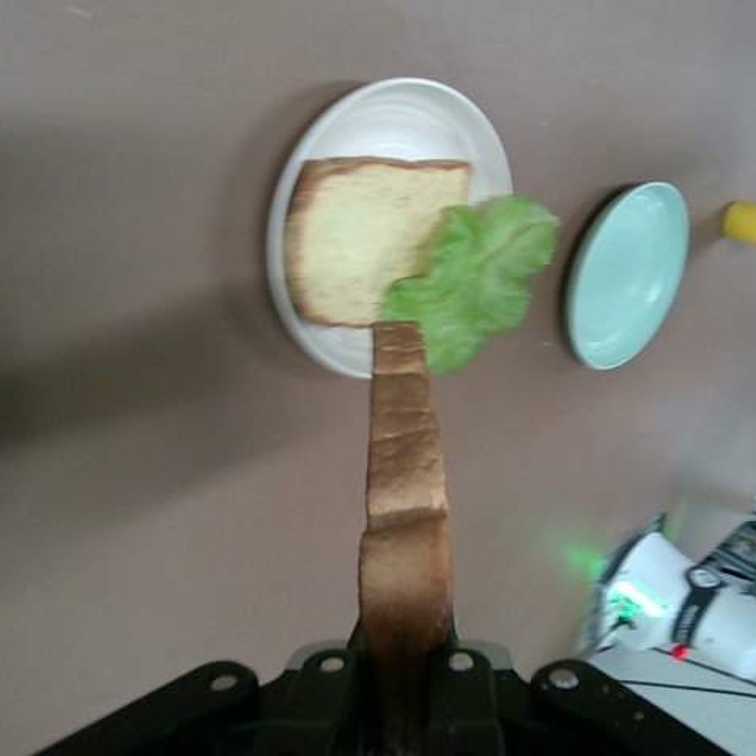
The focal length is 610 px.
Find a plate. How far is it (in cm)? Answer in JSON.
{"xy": [626, 274], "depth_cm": 66.5}
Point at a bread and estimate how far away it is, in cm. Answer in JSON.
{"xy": [405, 566], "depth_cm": 12.2}
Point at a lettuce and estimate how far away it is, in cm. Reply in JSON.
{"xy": [471, 295], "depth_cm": 44.9}
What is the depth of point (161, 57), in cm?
29.9
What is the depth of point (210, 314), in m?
0.365
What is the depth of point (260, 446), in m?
0.425
